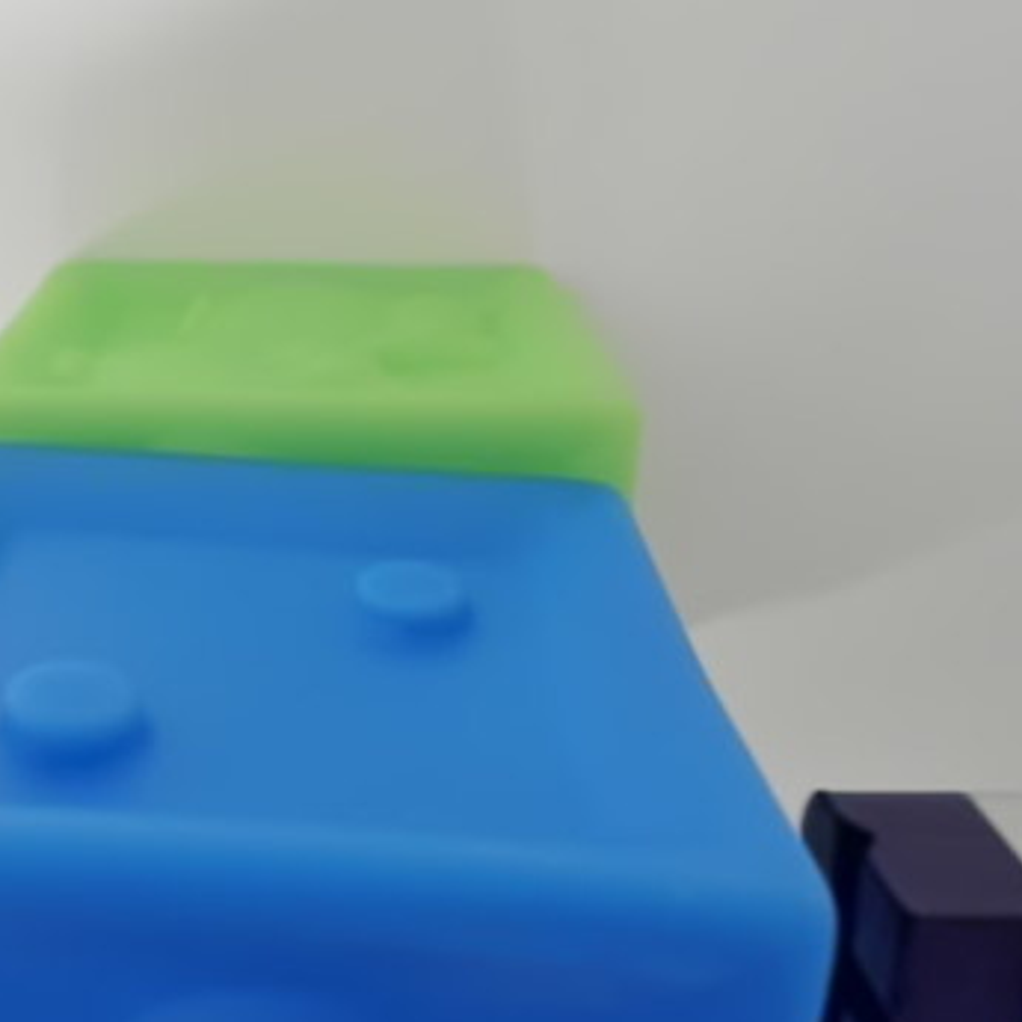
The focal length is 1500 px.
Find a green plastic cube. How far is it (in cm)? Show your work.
Position in the image: (362, 365)
Endpoints: (4, 334), (624, 383)
Size in the image = √((624 − 4)² + (383 − 334)²) = 622 px
Actual size ≈ 5.4 cm
Distance from the camera = focal length × actual size / size in the image = 1500 × 5.4 / 622 = 13.0 cm
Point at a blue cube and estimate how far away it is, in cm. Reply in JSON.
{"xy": [164, 795], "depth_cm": 7.1}
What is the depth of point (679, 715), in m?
0.081
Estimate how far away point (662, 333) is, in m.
0.165
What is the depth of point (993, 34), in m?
0.156
